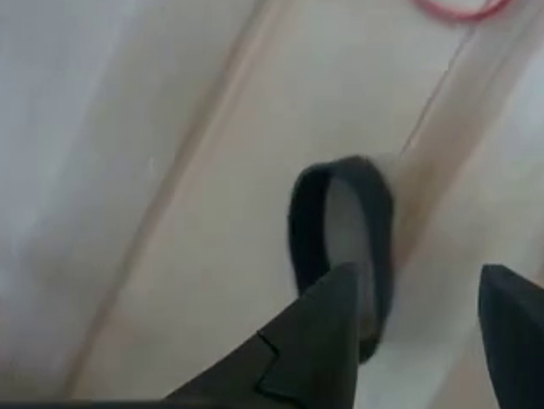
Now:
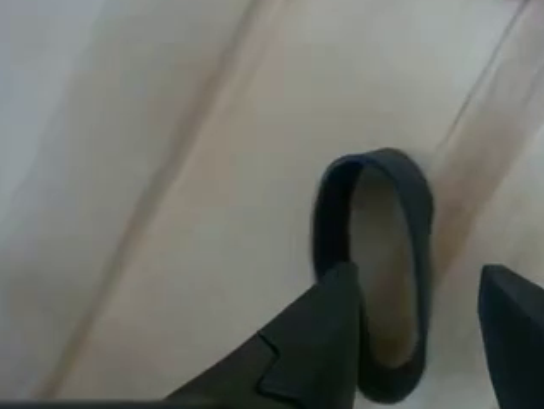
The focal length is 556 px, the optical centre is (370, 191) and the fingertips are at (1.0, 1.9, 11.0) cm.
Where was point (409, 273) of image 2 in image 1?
[369, 261]
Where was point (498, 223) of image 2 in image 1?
[453, 217]
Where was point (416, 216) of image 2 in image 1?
[375, 217]
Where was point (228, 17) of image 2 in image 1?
[220, 48]
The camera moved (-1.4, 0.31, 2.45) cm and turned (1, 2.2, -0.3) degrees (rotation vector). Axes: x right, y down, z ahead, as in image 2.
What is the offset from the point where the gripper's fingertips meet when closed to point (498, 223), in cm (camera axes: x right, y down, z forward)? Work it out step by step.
In image 1: (453, 217)
Lens distortion: small
Without the rotation = (453, 217) rotated by (-1, -2.2, 0.3) degrees = (431, 227)
Disparity in x = 431 - 498 = -67 px
Pixels from centre = 431 - 370 = 61 px
Depth = (focal length * move right - pixels from centre * move ahead) / disparity = (556 * (-1.4) - 61 * 2.45) / (-67) = (-778.4 - 149.45) / (-67) = -927.85 / (-67) = 13.8 cm
Right of the camera = (x - centre x) * depth / focal length = (498 - 370) * 13.8 / 556 = 3.2 cm
Down from the camera = (y - centre y) * depth / focal length = (223 - 191) * 13.8 / 556 = 0.8 cm
Offset = (right, down, depth) - fingertips = (3.2, 0.8, 13.8) - (1.0, 1.9, 11.0) = (2.2, -1.1, 2.8) cm
Between the fingers? no
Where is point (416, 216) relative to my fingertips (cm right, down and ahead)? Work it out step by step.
In image 1: (375, 217)
Lens distortion: small
Without the rotation = (375, 217) rotated by (-1, -2.2, 0.3) degrees = (353, 227)
Disparity in x = 353 - 416 = -63 px
Pixels from centre = 353 - 370 = -17 px
Depth = (focal length * move right - pixels from centre * move ahead) / disparity = (556 * (-1.4) - (-17) * 2.45) / (-63) = (-778.4 - (-41.65)) / (-63) = -736.75 / (-63) = 11.7 cm
Right of the camera = (x - centre x) * depth / focal length = (416 - 370) * 11.7 / 556 = 1.0 cm
Down from the camera = (y - centre y) * depth / focal length = (216 - 191) * 11.7 / 556 = 0.5 cm
Offset = (right, down, depth) - fingertips = (1.0, 0.5, 11.7) - (1.0, 1.9, 11.0) = (0.0, -1.4, 0.7) cm
Between the fingers? maybe
